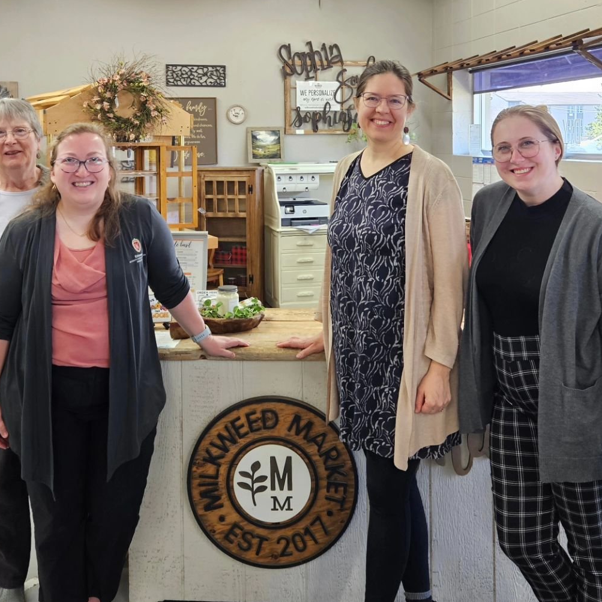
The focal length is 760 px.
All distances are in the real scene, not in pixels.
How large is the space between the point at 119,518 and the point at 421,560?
874 mm

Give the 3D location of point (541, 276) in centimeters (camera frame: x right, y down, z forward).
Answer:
(55, -6, 176)

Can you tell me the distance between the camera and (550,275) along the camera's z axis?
171cm

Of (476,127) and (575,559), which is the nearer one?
(575,559)

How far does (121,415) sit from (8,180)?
0.80m

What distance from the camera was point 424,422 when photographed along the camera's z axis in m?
1.90

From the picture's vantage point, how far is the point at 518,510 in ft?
6.22

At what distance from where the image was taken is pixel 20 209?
2217 mm

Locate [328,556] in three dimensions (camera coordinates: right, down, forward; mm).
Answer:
(87, 826, 2460)

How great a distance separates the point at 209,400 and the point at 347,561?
688mm

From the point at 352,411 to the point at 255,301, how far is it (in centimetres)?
92

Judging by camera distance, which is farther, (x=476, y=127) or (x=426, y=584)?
(x=476, y=127)

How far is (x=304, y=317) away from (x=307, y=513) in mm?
784

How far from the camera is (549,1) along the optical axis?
561 centimetres

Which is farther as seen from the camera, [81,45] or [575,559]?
[81,45]

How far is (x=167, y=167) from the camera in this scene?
609cm

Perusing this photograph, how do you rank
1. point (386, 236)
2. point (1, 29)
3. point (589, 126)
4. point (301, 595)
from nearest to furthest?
point (386, 236) → point (301, 595) → point (589, 126) → point (1, 29)

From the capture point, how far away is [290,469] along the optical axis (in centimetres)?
242

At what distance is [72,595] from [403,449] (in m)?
1.09

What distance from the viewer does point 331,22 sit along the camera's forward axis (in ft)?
24.5

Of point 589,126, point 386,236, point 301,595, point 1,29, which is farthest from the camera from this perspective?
point 1,29

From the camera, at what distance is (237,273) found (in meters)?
7.39

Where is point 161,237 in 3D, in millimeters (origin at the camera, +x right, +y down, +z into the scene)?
(-400, -180, 2179)
